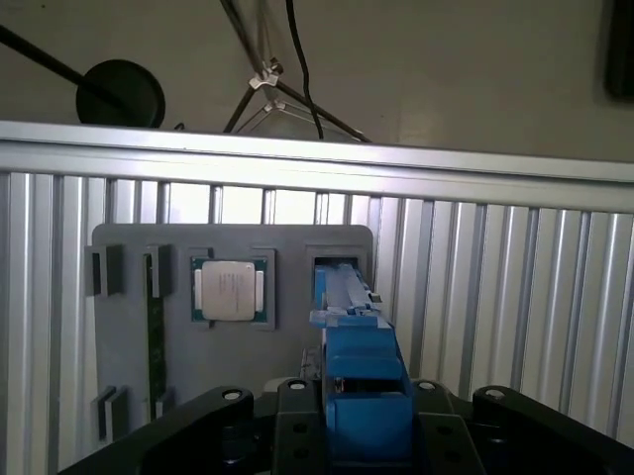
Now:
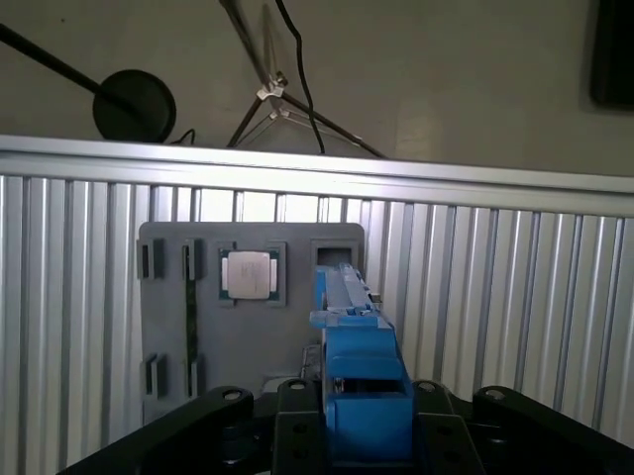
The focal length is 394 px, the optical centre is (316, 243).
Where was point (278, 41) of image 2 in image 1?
[274, 30]
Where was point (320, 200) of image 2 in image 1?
[318, 197]
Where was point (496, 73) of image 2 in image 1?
[506, 65]
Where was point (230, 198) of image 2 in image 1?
[206, 194]
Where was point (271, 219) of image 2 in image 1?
[258, 220]
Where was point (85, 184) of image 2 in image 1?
[25, 177]
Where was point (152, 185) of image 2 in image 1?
[109, 178]
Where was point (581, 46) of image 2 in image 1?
[595, 35]
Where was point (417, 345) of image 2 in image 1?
[438, 376]
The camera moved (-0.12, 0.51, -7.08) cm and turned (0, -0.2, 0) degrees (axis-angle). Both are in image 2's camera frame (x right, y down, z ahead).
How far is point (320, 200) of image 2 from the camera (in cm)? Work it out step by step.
Same point in image 1: (318, 197)
Lens distortion: small
Corrected for the turn = (318, 197) rotated by (0, 0.2, 0) degrees = (319, 197)
Parallax in y = 197 - 200 = -3 px, too small to triangulate
Depth: about 36.4 cm
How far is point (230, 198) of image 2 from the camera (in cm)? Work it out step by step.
Same point in image 1: (206, 194)
Lens distortion: small
Corrected for the turn = (206, 194) rotated by (0, 0.2, 0) degrees = (207, 194)
Parallax in x = 207 - 230 = -23 px
Pixels from centre = 207 - 316 = -109 px
Depth = (focal length * move right - pixels from centre * move ahead) / parallax = (394 * (-0.12) - (-109) * (-7.08)) / (-23) = (-47.28 - 771.72) / (-23) = -819 / (-23) = 35.6 cm
